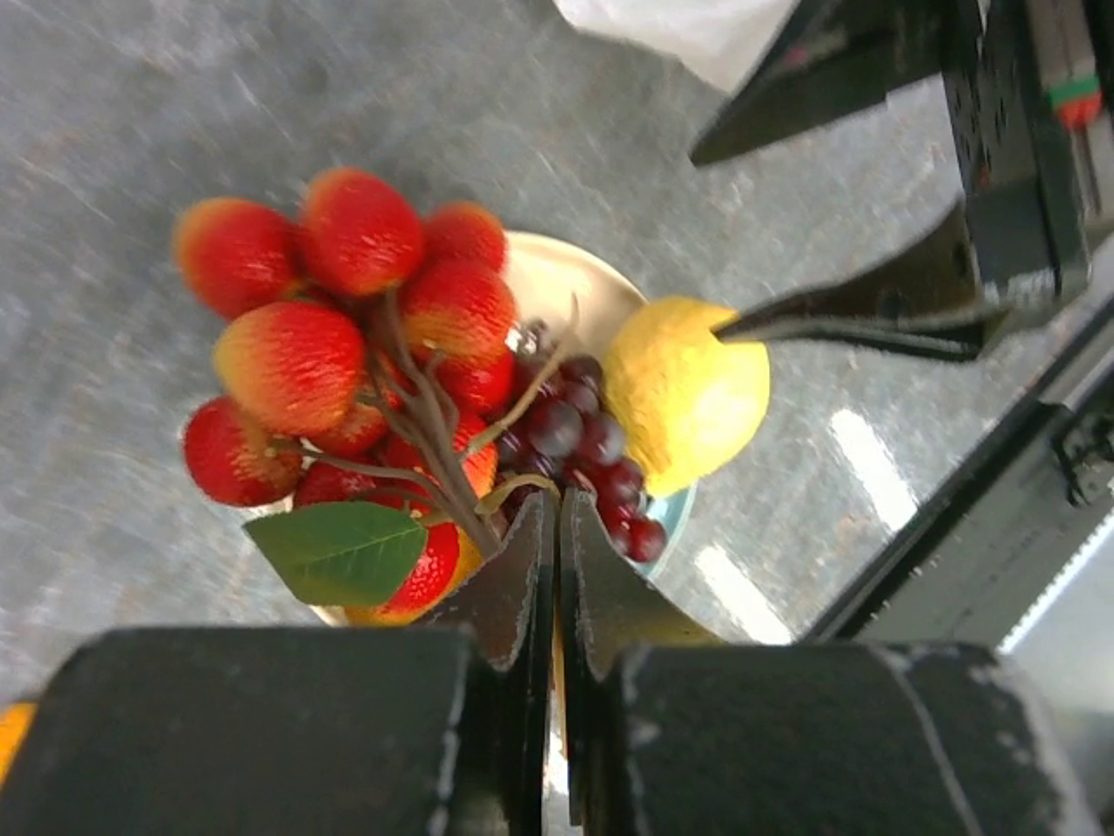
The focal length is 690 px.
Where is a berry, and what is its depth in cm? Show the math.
Position in the image: (350, 330)
Opposite edges: (214, 358), (364, 375)
Apparent size = √((364 - 214)² + (375 - 358)²) = 151 px
Real size ≈ 4.1 cm
Distance from the camera = focal length × real size / apparent size = 690 × 4.1 / 151 = 18.7 cm
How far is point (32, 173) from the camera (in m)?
0.243
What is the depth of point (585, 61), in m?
0.314
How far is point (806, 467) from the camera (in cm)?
40.6
